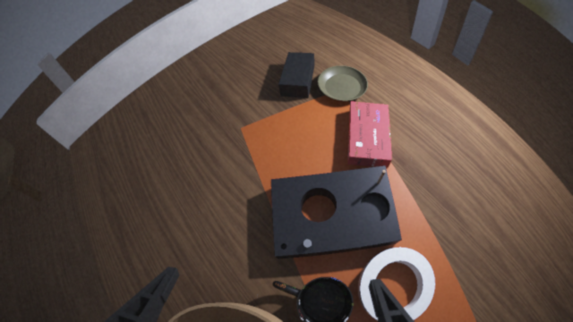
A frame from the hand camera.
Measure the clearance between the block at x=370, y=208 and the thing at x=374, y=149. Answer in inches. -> 0.5
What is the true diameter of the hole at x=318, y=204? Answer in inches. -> 2.1
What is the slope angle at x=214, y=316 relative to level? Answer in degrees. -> 71
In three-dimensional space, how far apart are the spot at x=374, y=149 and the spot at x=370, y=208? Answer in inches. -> 4.0
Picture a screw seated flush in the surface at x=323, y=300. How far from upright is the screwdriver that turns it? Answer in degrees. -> 0
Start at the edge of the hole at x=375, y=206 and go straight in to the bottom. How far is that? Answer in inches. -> 0.6
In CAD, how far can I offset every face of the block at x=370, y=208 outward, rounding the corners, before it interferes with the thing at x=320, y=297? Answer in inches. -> 1.4
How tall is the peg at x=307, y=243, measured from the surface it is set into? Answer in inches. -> 0.3
